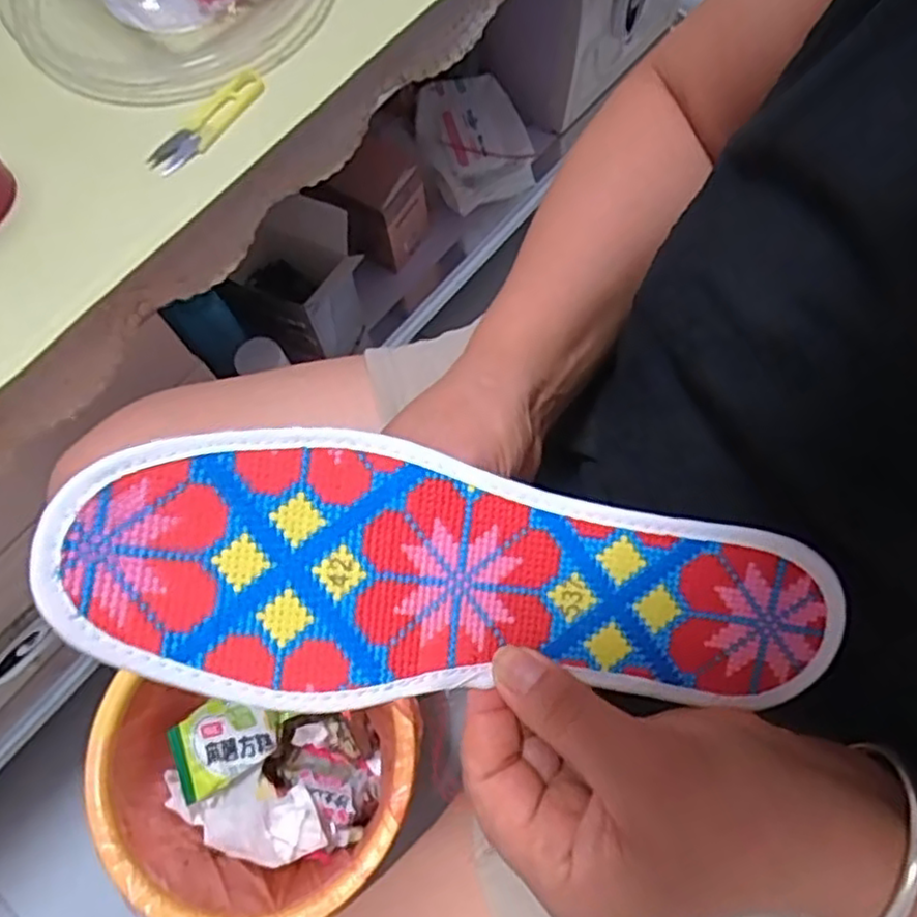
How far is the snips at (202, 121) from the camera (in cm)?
47.5
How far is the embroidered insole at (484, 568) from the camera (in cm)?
22.7
